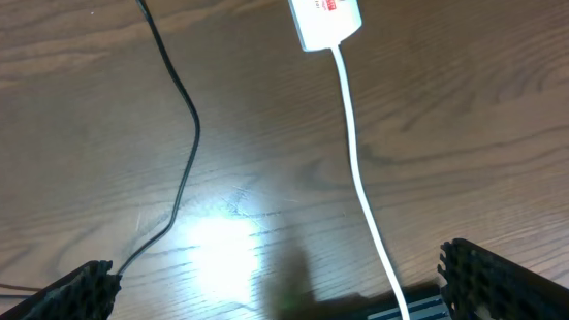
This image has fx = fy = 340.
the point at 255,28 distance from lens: 35.7 centimeters
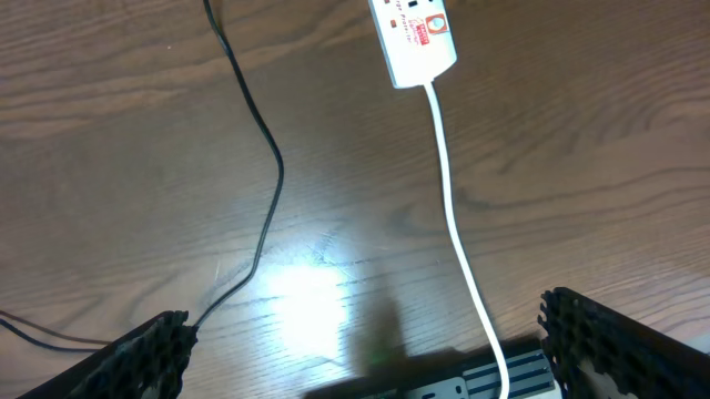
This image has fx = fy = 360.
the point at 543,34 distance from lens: 36.4 centimeters
